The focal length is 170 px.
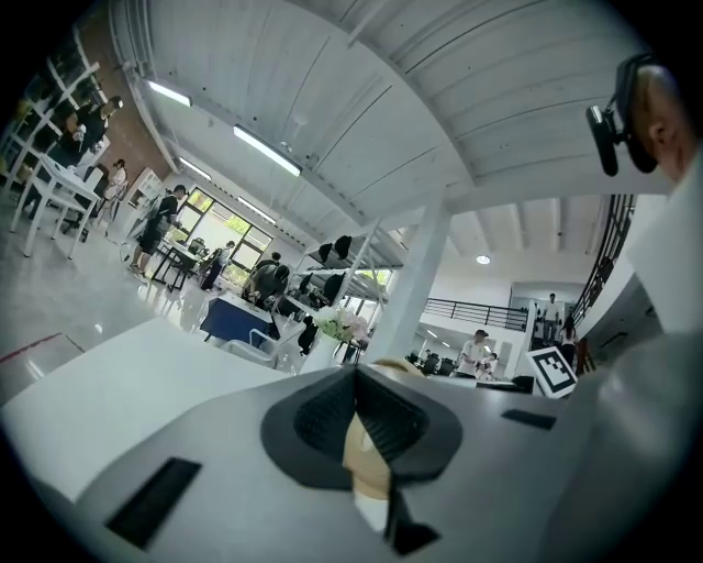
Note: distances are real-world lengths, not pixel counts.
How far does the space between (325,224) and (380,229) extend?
2.824 metres

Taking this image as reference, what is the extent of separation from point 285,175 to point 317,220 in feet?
4.446

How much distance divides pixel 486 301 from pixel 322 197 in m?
6.357

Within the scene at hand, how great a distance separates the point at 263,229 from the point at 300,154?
2727 millimetres

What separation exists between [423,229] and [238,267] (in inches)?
183.67

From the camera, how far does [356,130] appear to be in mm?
1474

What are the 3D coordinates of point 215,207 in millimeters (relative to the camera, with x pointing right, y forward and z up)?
(-3870, 3670, 2139)

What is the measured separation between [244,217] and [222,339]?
12.729 ft

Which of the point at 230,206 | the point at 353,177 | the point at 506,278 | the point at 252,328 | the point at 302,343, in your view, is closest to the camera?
the point at 302,343

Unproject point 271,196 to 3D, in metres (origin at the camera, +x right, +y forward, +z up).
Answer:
(-2.017, 3.635, 2.163)

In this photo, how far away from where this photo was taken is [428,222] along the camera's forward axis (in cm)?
154.3

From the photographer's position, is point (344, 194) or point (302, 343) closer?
point (302, 343)

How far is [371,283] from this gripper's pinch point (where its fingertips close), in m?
1.340

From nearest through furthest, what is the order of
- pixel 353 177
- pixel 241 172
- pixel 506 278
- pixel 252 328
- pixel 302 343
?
pixel 302 343 < pixel 252 328 < pixel 353 177 < pixel 241 172 < pixel 506 278

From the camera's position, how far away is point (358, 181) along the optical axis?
7.317ft

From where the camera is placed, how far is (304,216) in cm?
394.6

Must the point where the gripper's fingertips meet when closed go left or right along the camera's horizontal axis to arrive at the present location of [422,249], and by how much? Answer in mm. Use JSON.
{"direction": "right", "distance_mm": 632}

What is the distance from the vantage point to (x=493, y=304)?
194.41 inches

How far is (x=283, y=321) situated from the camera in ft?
7.664

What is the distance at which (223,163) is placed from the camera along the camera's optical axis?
2871 mm

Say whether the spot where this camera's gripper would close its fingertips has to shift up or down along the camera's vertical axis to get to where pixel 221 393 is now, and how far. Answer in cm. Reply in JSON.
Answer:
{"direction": "down", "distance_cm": 22.7}

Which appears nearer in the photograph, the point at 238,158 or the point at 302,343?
the point at 302,343

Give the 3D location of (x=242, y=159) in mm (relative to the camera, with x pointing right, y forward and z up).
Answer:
(-2307, 2616, 2570)

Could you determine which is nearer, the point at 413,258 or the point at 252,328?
the point at 413,258

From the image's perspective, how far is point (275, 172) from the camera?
2707mm

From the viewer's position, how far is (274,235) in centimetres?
432.1

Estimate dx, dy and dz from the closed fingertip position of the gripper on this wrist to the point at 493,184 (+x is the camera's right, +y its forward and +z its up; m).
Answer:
(1.320, 1.032, 0.982)
